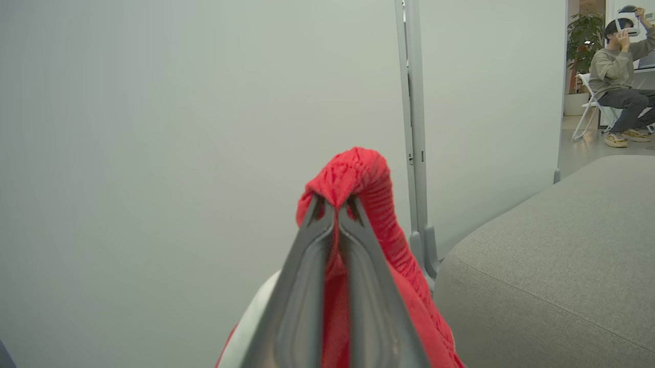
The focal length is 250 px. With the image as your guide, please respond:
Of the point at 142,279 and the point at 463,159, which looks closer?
the point at 142,279

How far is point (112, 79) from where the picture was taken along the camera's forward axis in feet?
1.33

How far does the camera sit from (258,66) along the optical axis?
51.8cm

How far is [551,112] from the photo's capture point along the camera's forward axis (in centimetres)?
114.0

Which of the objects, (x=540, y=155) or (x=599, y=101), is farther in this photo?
(x=599, y=101)

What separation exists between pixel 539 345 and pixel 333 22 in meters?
0.73

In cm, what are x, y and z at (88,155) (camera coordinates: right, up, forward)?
(-41.2, 3.4, 41.0)

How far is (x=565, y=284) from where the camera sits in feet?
1.25

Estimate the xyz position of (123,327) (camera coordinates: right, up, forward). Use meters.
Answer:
(-0.414, -0.310, 0.479)

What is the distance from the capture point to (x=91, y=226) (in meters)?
0.43

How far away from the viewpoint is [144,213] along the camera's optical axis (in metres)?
0.47

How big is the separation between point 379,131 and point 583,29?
5.21 metres

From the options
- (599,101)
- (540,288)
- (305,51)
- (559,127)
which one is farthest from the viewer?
(599,101)

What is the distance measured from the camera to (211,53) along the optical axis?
47.0cm

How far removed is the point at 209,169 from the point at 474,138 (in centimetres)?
87.7

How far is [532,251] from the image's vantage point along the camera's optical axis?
1.504 feet

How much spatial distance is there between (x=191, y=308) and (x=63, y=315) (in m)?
0.22

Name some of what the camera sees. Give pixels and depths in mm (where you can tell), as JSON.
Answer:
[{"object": "person", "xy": [614, 71]}, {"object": "potted plant", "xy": [581, 36], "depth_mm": 3625}, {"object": "white folding chair", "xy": [591, 104]}]
